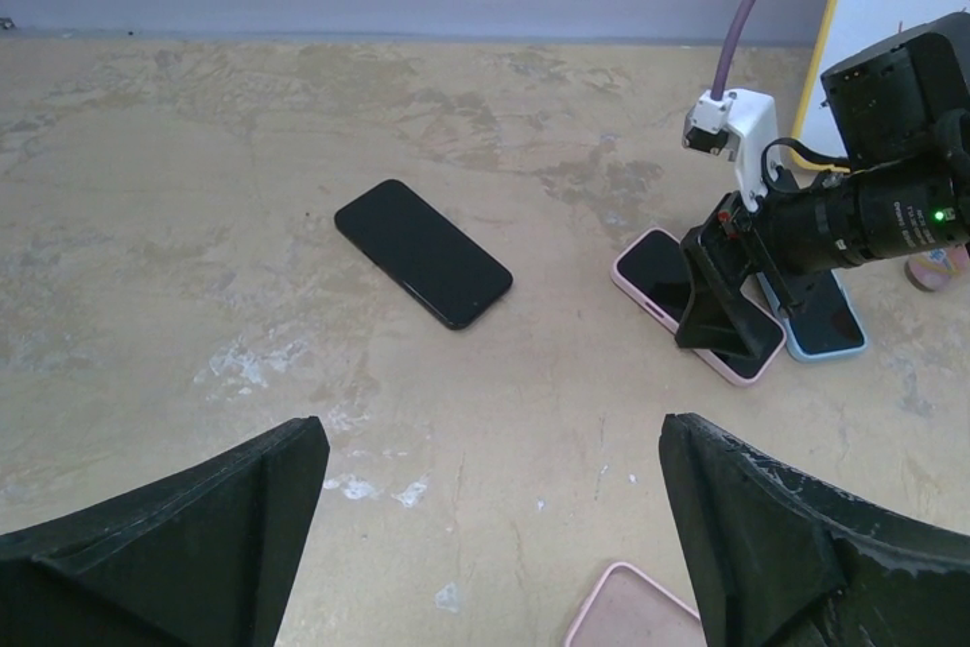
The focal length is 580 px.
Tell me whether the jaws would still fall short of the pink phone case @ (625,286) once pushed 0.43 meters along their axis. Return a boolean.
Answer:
False
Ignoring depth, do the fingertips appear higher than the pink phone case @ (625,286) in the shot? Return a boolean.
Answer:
False
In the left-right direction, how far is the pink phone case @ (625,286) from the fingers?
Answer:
Right 0.091 meters
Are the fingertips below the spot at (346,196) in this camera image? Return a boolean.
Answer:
True
